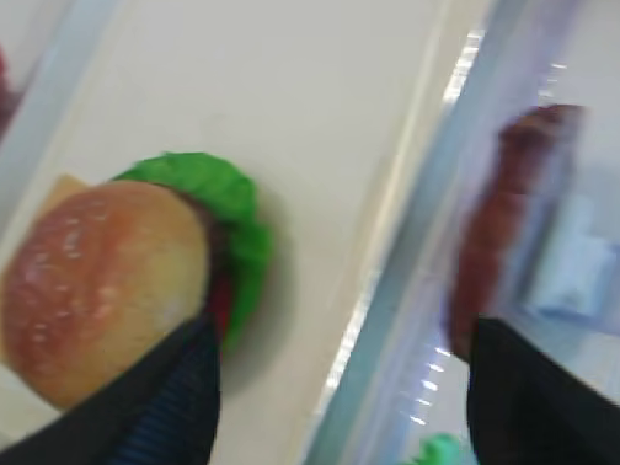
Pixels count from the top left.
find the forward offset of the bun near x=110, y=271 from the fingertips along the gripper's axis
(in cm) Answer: Approx. 12 centimeters.
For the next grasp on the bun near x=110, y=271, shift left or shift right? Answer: Left.
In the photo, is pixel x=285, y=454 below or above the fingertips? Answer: Below.
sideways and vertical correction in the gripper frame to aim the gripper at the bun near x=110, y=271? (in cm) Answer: Left: 10 centimeters, then down: 4 centimeters.
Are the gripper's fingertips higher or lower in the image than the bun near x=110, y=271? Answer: Lower.
